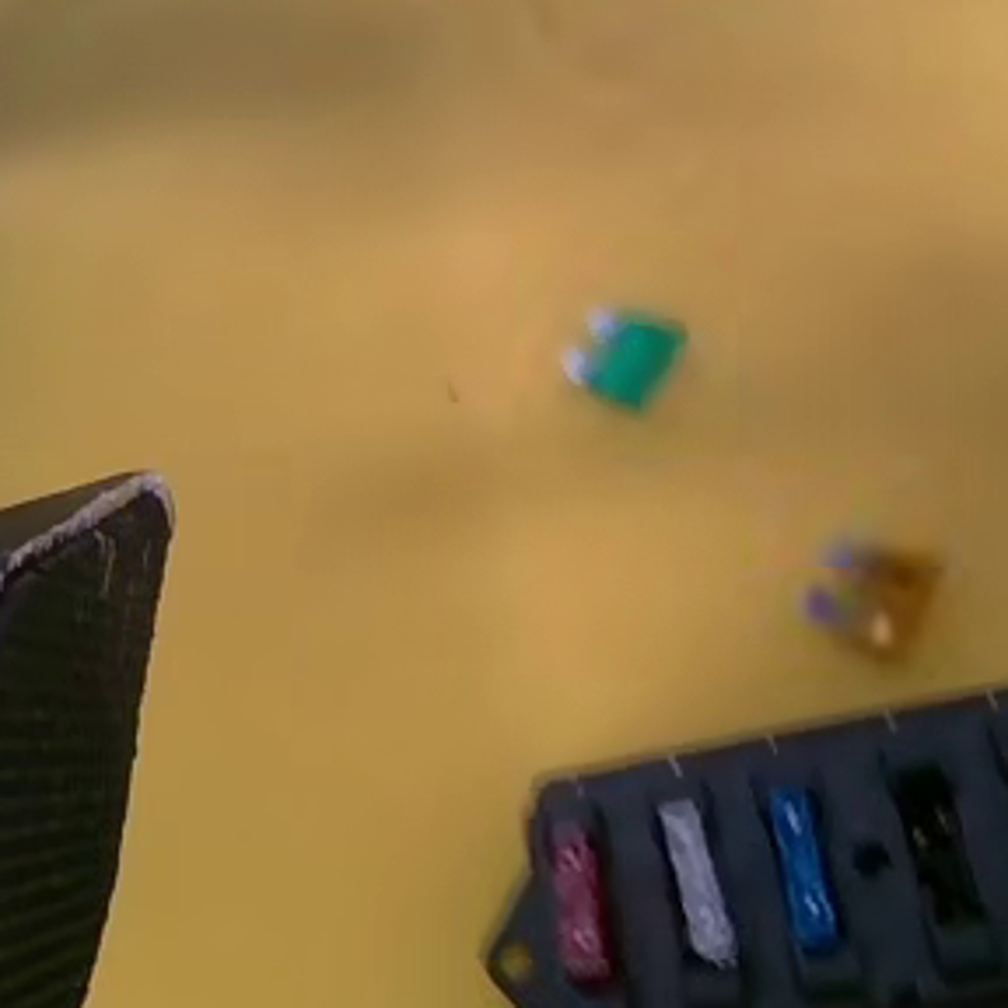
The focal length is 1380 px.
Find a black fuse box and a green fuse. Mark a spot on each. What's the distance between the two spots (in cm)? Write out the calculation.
Black fuse box: at (960, 887), depth ~ 16.8 cm
Green fuse: at (635, 348), depth ~ 25.1 cm
Gap in the image plane ~ 7.6 cm
Depth gap = 25.1 - 16.8 = 8.3 cm
Straight-line distance = sqrt(gap in the image plane**2 + depth gap**2) = sqrt(7.6**2 + 8.3**2) = 11.3 cm
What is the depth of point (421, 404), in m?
0.255
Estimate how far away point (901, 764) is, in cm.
17.7
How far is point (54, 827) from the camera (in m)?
0.078
